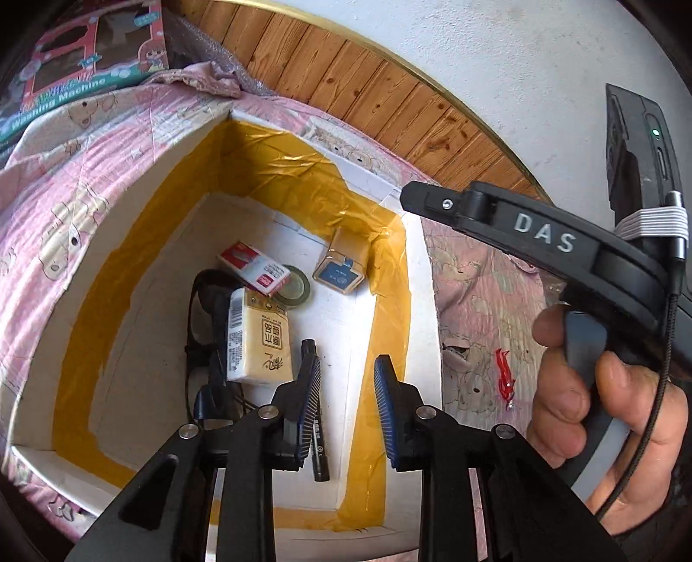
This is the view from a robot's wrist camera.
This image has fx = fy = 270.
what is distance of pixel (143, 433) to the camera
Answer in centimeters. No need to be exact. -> ~14 cm
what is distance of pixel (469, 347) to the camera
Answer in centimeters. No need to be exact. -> ~36 cm
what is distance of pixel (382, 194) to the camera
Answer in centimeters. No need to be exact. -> ~27 cm
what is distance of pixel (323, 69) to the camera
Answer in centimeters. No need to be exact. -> ~43 cm
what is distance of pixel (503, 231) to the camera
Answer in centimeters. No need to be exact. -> ~8 cm
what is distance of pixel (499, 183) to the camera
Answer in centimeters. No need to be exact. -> ~59 cm
